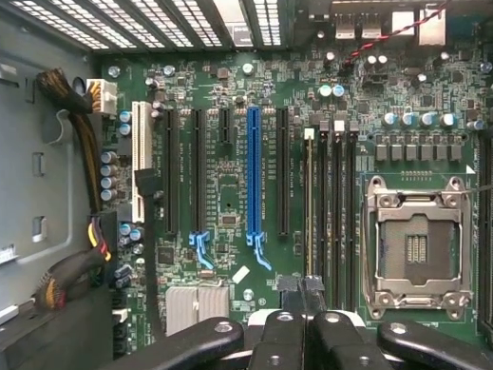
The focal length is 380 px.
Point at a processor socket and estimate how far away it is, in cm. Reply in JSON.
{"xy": [419, 245], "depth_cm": 26.8}
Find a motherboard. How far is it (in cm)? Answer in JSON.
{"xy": [228, 97], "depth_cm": 27.7}
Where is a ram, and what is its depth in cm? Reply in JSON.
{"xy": [309, 202], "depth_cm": 27.1}
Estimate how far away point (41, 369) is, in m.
0.186
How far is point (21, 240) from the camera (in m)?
0.209
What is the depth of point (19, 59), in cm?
20.7
